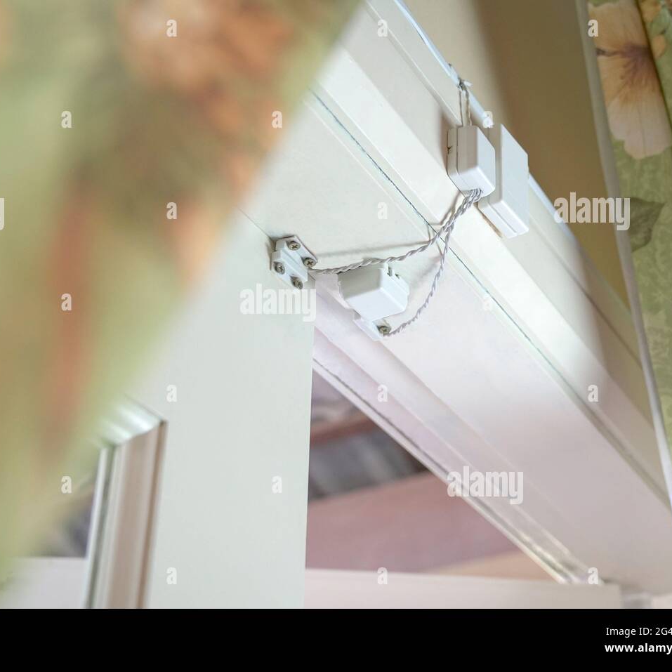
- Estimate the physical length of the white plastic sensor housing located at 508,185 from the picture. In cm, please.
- 6.0 centimeters
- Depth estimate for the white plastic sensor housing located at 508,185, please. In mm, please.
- 723 millimeters
